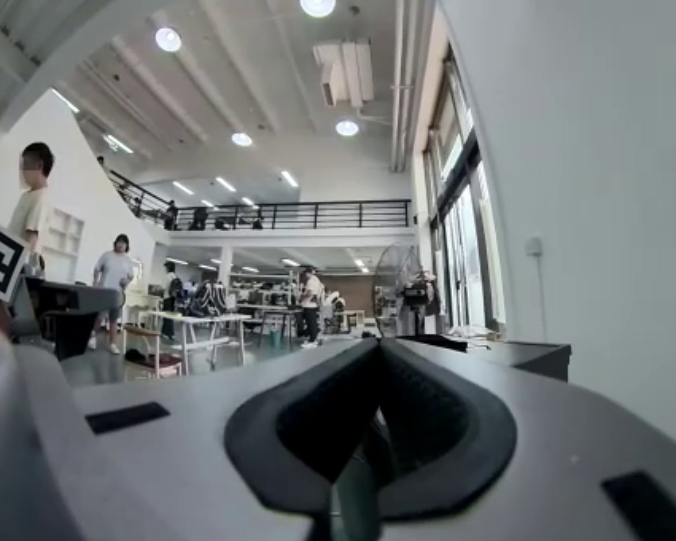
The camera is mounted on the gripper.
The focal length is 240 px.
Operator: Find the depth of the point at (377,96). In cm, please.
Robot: about 455.0cm
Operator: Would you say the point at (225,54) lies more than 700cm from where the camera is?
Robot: no
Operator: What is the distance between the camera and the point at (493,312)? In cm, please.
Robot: about 205.3cm
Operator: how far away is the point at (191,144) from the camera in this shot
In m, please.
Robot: about 7.029m
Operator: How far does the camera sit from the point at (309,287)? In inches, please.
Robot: about 200.0in
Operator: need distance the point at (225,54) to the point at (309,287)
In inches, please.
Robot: about 218.8in
